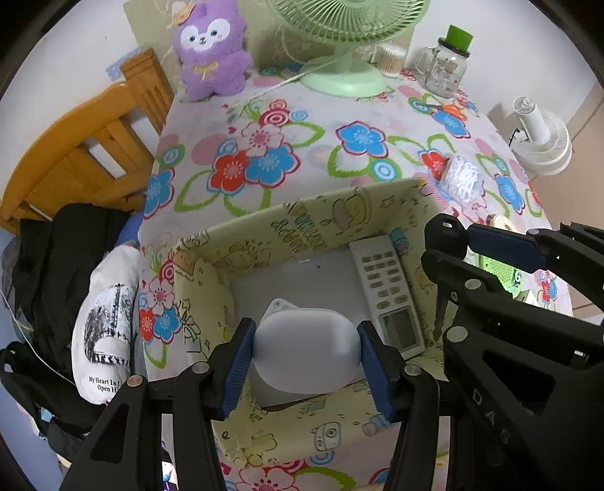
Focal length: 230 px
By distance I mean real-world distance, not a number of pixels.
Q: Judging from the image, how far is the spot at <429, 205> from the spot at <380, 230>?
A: They're about 6.3 cm apart.
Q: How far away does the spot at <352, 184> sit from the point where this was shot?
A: Roughly 26.8 cm.
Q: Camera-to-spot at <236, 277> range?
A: The depth is 22.3 cm.
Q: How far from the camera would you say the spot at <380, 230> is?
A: Estimated at 21.3 cm.
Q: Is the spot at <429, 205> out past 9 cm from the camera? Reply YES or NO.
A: YES
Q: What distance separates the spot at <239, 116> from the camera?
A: The spot at <239, 116> sits about 31.0 cm away.
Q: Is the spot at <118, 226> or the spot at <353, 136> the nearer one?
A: The spot at <353, 136>, it seems.
